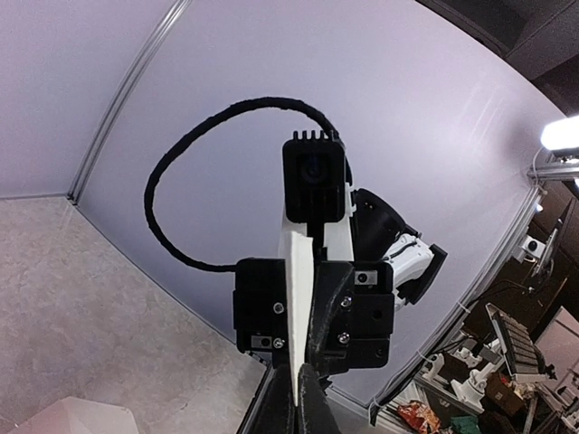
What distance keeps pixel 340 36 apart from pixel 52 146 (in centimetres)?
75.7

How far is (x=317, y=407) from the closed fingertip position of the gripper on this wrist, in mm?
27

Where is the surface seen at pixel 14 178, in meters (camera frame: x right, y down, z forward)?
(-0.659, -0.093, 0.558)

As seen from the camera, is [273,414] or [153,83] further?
[153,83]

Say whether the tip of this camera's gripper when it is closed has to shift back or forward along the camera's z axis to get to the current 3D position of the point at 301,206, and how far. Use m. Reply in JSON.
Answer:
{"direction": "forward", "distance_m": 0.087}

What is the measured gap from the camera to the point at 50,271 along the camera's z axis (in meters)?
0.486

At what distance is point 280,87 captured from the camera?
69.7 cm

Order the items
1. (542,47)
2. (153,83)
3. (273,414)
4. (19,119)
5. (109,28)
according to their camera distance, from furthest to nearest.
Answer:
(542,47)
(153,83)
(109,28)
(19,119)
(273,414)

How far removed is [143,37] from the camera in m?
0.693

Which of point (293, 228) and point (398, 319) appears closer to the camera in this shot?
point (293, 228)

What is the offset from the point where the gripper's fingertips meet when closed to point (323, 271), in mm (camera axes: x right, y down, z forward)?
(16, -22, 72)

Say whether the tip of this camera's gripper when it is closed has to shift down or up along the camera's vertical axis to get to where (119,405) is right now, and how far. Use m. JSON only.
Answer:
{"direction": "down", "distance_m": 0.222}

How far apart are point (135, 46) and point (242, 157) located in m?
0.434

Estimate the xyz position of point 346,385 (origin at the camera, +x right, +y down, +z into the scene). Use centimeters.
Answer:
(14.1, 42.7, 72.9)

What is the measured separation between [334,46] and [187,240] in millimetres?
584

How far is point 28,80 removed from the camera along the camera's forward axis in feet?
1.511

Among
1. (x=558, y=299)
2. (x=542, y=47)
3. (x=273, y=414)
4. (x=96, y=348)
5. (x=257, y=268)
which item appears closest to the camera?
(x=273, y=414)

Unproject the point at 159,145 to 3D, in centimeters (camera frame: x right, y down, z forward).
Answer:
(-33.4, -18.5, 75.8)

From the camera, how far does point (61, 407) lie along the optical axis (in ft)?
0.955

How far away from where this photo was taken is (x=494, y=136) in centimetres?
62.4

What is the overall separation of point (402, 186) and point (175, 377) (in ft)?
1.952

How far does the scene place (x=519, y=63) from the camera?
2.205m

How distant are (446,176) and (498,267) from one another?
0.250 metres

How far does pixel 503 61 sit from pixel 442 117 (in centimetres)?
24.3

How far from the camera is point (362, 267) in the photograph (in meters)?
0.198

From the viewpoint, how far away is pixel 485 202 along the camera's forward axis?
0.642 metres

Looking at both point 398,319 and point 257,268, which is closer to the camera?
point 257,268
